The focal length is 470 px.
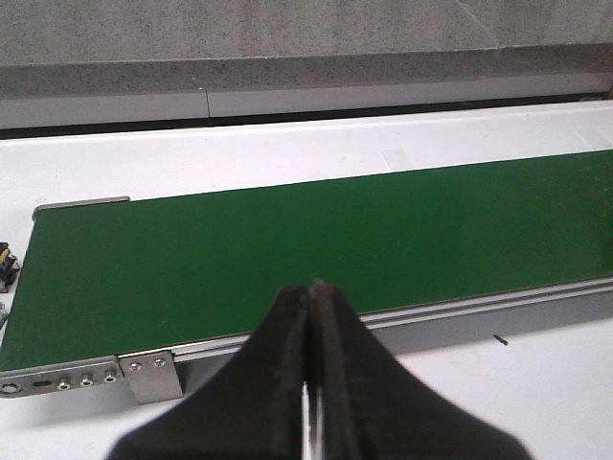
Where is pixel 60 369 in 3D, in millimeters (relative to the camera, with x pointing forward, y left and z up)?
(304, 158, -103)

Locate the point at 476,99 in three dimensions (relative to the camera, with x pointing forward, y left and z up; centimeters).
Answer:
(67.5, -24.2, 15.6)

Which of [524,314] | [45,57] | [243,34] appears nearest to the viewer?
[524,314]

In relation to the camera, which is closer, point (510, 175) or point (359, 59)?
point (510, 175)

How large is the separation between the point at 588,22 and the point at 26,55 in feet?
2.445

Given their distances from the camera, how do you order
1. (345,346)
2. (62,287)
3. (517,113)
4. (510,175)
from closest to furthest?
(345,346)
(62,287)
(510,175)
(517,113)

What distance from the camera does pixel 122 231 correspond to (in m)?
0.392

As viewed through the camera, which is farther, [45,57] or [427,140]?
[427,140]

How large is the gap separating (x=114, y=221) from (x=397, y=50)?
39.4 cm

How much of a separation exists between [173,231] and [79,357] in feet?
0.397

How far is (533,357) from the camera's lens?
403 millimetres

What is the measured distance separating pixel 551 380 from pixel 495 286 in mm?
98

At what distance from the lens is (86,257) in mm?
370

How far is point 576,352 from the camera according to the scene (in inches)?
16.12

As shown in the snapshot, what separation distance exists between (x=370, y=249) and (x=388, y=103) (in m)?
0.324

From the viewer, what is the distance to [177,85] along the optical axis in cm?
56.9

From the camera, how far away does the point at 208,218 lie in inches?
16.02

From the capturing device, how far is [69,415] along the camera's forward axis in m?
0.353

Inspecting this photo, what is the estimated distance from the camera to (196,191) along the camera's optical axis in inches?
20.92

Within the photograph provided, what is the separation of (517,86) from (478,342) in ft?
1.367

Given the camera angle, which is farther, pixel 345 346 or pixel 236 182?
pixel 236 182

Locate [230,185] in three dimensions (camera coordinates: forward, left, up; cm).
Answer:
(54.1, 8.9, 2.7)

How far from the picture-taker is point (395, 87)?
0.635 m
